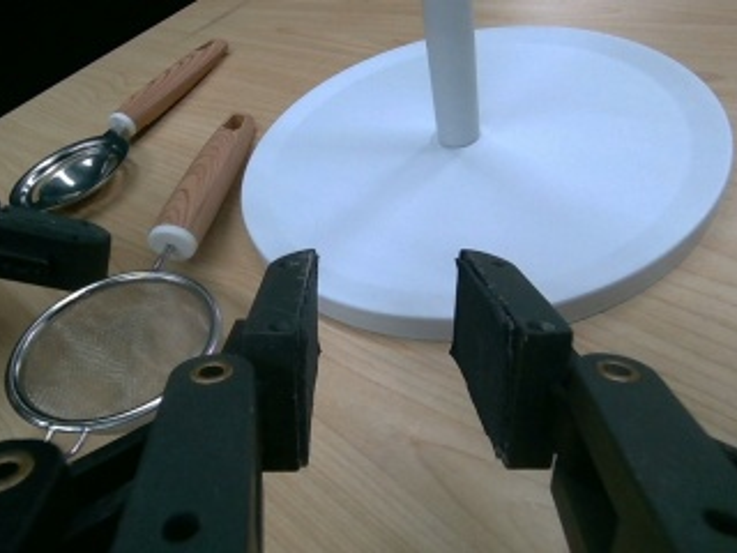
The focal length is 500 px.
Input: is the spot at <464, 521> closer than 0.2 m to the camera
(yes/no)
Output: yes
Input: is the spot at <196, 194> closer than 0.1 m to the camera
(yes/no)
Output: no
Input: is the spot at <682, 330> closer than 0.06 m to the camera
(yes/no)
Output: no
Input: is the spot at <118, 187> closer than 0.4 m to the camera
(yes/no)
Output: yes
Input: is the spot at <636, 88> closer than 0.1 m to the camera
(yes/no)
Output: no
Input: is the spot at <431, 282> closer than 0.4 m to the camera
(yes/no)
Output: yes
